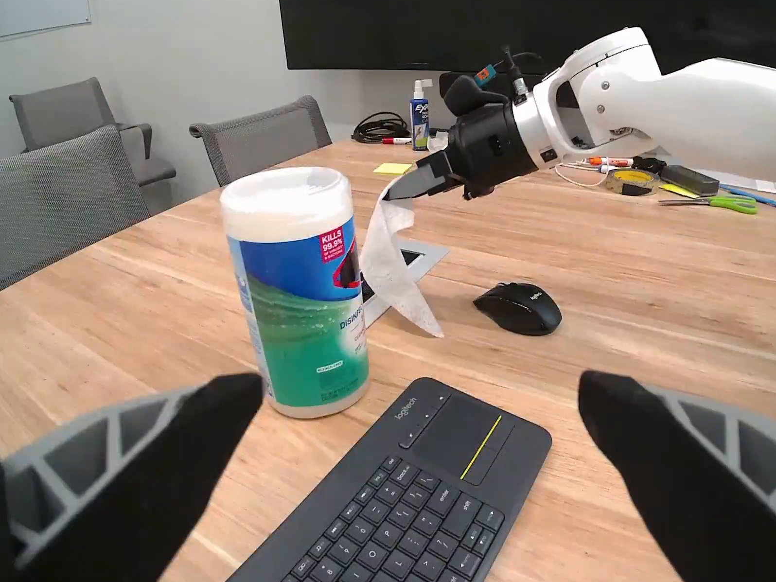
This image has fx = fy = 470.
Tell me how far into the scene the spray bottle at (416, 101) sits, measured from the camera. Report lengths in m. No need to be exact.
1.27 m
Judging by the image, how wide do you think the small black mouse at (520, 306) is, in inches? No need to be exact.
3 in
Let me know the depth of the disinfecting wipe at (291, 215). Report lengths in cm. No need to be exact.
35 cm
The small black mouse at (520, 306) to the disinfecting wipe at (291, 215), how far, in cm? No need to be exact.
29 cm
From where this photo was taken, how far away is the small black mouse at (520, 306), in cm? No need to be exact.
53 cm
